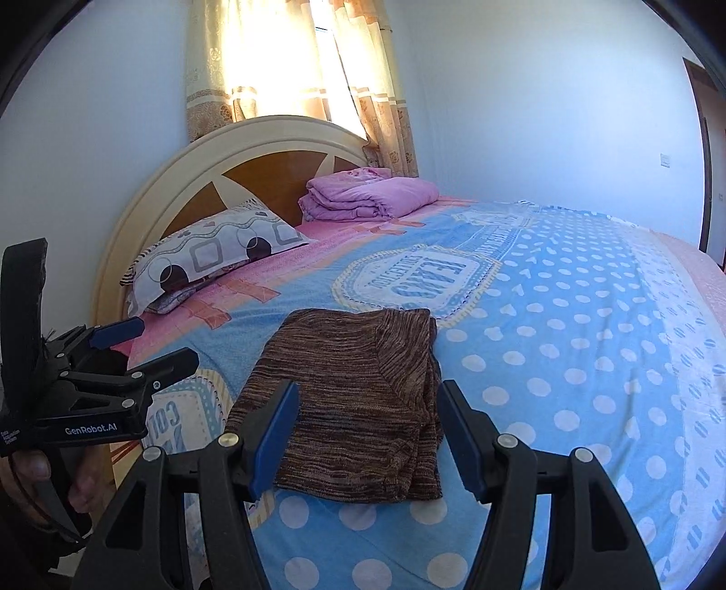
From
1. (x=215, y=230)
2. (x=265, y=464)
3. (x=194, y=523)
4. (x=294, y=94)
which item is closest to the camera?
(x=265, y=464)

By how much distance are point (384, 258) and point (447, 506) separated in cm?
55.4

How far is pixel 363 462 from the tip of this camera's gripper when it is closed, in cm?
11.4

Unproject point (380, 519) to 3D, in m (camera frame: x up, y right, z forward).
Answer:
(-0.159, 0.012, 0.171)

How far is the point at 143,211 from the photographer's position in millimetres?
683

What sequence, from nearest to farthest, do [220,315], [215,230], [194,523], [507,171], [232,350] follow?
[194,523], [232,350], [220,315], [215,230], [507,171]

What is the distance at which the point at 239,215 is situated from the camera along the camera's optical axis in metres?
0.745

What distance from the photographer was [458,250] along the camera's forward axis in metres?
0.625

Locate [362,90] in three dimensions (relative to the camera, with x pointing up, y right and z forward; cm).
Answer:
(121.7, -1.7, 116.2)

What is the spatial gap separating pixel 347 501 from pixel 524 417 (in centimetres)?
18.4

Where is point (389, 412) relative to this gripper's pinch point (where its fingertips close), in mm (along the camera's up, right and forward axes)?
(-52, 20, 107)

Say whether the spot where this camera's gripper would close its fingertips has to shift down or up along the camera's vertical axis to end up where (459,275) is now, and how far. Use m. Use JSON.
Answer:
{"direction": "up", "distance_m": 0.110}

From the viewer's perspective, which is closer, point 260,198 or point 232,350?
point 232,350

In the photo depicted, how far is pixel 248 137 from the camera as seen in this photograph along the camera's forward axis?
895mm

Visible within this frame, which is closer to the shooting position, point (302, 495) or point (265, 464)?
point (265, 464)

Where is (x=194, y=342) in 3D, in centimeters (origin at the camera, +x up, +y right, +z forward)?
(-5.1, -29.2, 41.0)

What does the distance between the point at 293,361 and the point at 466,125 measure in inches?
91.01

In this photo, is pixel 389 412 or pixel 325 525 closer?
pixel 325 525

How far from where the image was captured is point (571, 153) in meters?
1.353

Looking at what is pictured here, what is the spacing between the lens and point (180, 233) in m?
0.635

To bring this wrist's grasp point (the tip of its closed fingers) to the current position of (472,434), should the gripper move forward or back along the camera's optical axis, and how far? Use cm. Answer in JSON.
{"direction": "back", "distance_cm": 4.9}

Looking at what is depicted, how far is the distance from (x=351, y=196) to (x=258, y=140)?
478mm

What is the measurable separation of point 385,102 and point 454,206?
0.876 metres

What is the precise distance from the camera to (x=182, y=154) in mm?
723

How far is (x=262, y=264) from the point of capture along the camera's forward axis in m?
0.711

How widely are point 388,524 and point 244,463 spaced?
0.162m

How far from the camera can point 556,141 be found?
1.384 meters
